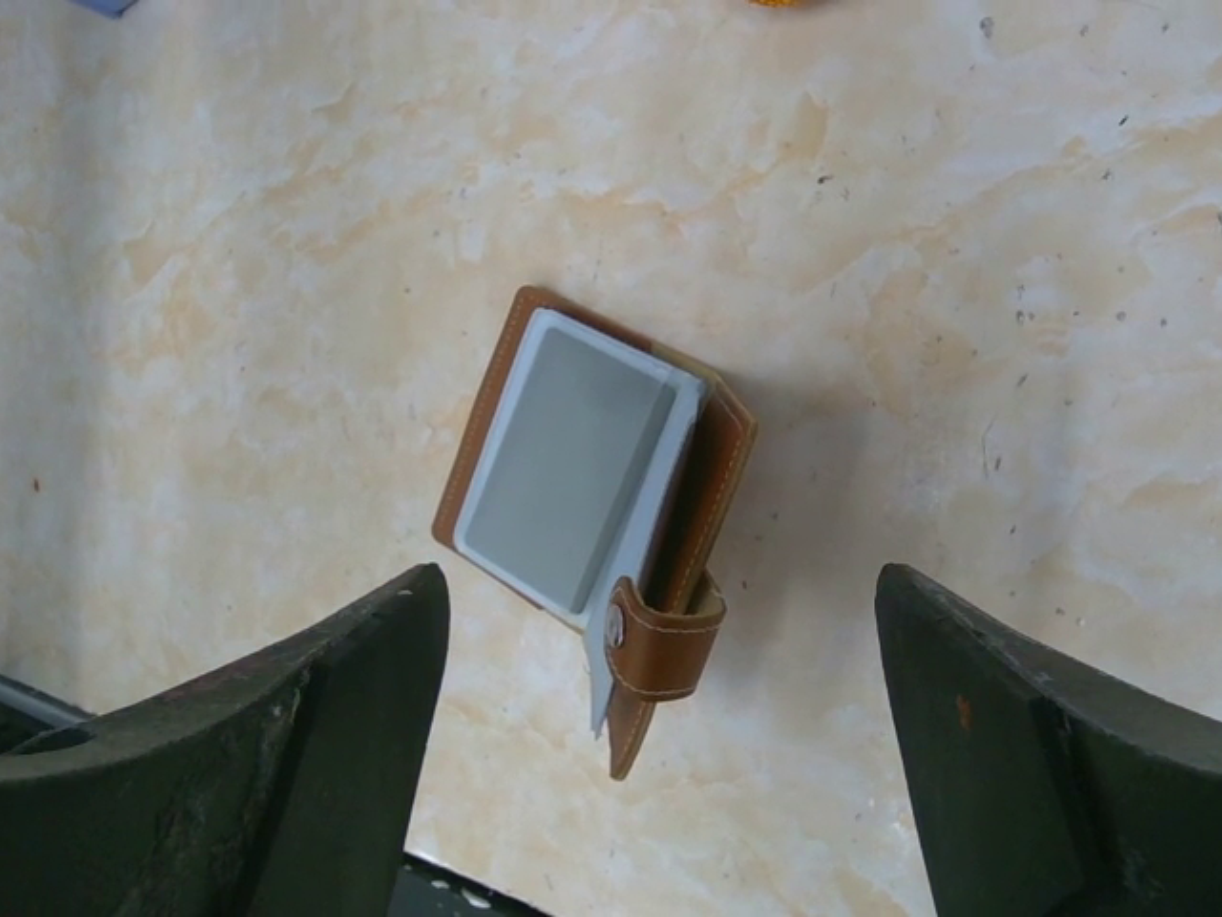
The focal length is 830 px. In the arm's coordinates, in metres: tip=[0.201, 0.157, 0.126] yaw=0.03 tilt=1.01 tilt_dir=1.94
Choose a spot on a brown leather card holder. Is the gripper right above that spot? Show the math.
Brown leather card holder: at (663, 621)
Where the gripper would land: (848, 552)
Gap right in the image: about -0.022 m
Gap up in the image: about -0.013 m
Image right, in the arm's axes = (cos(yaw), sin(yaw)) = (cos(0.03), sin(0.03)) = (1.000, 0.030)
Image up, in the arm's axes = (-sin(yaw), cos(yaw)) = (-0.030, 1.000)
Move = gap right * image right + gap up * image up = -0.022 * (1.000, 0.030) + (-0.013) * (-0.030, 1.000) = (-0.022, -0.014) m
Goal = tip + move = (0.201, 0.157) + (-0.022, -0.014) = (0.179, 0.143) m
Length of the move = sqrt((-0.022)^2 + (-0.014)^2) = 0.026 m
Lined up (within 0.02 m)? 0.026 >= 0.02, so no
